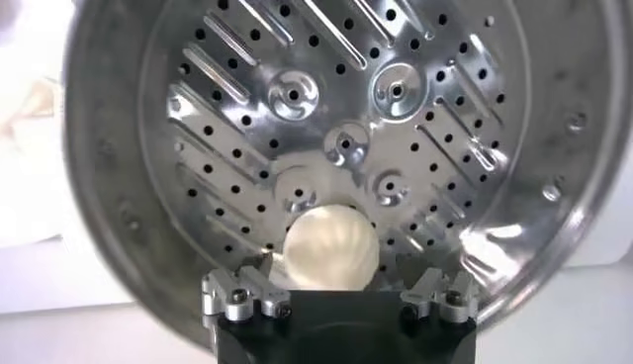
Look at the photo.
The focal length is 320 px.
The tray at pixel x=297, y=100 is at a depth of 224 mm.
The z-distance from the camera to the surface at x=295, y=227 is 246 mm.
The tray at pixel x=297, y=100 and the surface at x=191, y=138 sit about 79 mm from each other.
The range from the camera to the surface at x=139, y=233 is 201 mm.
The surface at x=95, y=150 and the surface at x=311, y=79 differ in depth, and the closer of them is the surface at x=95, y=150.
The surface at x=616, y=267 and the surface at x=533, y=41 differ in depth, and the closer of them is the surface at x=533, y=41.
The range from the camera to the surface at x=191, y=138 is 225 mm.
